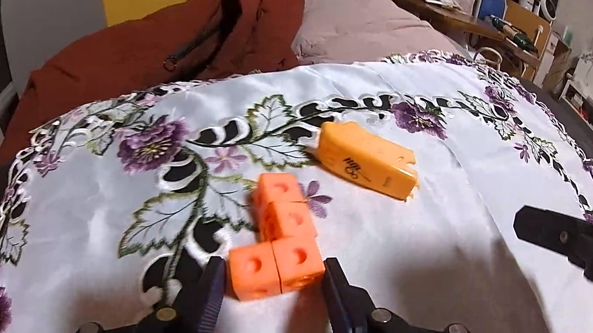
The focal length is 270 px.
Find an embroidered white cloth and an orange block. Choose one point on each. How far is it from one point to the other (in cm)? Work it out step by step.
Embroidered white cloth: at (131, 183), depth ~ 16.9 cm
Orange block: at (297, 255), depth ~ 11.5 cm
Gap in the image plane ~ 11.6 cm
Depth gap = 16.9 - 11.5 = 5.4 cm
Distance = sqrt(gap in the image plane**2 + depth gap**2) = sqrt(11.6**2 + 5.4**2) = 12.8 cm
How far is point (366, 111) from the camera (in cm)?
22.2
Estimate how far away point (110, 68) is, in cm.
38.5
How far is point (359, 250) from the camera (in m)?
0.14
